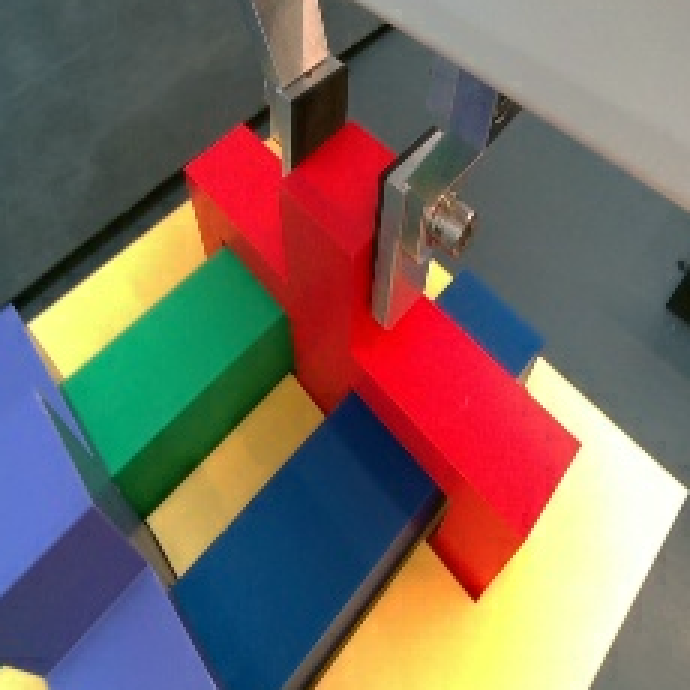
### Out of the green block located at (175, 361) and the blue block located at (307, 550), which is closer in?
The blue block.

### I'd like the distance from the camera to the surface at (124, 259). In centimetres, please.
22.3 cm.

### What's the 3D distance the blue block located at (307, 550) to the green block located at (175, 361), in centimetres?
7.0 cm.

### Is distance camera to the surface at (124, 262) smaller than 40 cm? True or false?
True.

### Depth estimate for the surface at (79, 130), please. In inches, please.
11.4 in.

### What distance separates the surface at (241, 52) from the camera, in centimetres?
34.3 cm.

